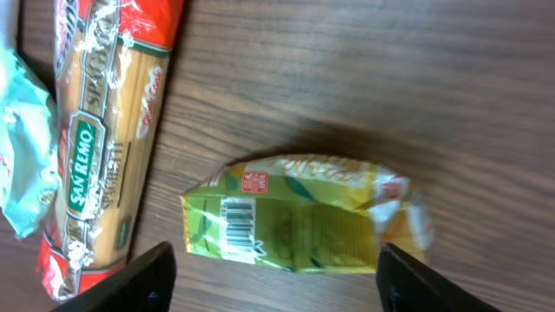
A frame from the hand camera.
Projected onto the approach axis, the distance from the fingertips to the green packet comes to 5 centimeters.
